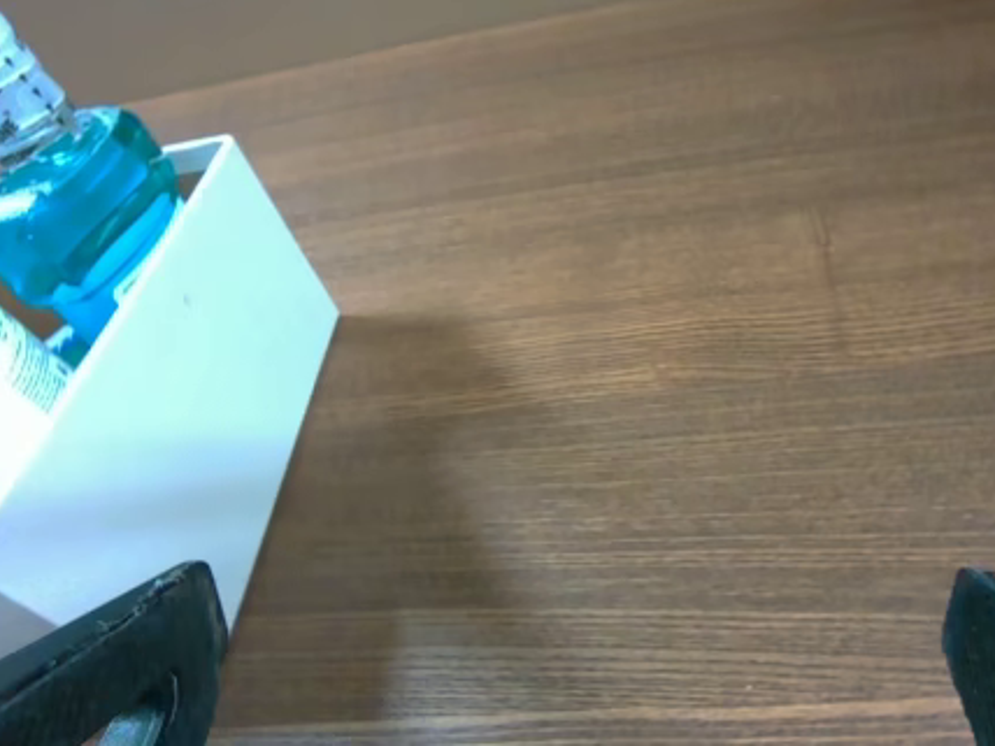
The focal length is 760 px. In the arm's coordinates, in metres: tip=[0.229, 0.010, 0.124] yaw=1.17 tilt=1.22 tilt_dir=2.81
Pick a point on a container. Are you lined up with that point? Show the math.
Container: pixel (145, 445)
Where the gripper would land, going straight down: below the image
Offset right in the image ≈ -0.156 m
Offset up in the image ≈ 0.092 m
Image right, in the arm's axes = (cos(yaw), sin(yaw)) = (cos(1.17), sin(1.17)) = (0.390, 0.921)
Image up, in the arm's axes = (-sin(yaw), cos(yaw)) = (-0.921, 0.390)
Move = offset right × image right + offset up × image up = -0.156 × (0.390, 0.921) + 0.092 × (-0.921, 0.390) = (-0.146, -0.108) m
New position = tip + move = (0.229, 0.010) + (-0.146, -0.108) = (0.083, -0.098) m
Length of the move = √((-0.146)² + (-0.108)²) = 0.182 m
Lined up (within 0.02 m)? 0.182 ≥ 0.02, so no
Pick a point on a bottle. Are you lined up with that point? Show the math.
Bottle: pixel (68, 187)
Where the gripper would land, going straight down: below the image
Offset right in the image ≈ -0.170 m
Offset up in the image ≈ 0.148 m
Image right, in the arm's axes = (cos(yaw), sin(yaw)) = (cos(1.17), sin(1.17)) = (0.390, 0.921)
Image up, in the arm's axes = (-sin(yaw), cos(yaw)) = (-0.921, 0.390)
Move = offset right × image right + offset up × image up = -0.170 × (0.390, 0.921) + 0.148 × (-0.921, 0.390) = (-0.203, -0.099) m
New position = tip + move = (0.229, 0.010) + (-0.203, -0.099) = (0.026, -0.089) m
Length of the move = √((-0.203)² + (-0.099)²) = 0.226 m
Lined up (within 0.02 m)? 0.226 ≥ 0.02, so no
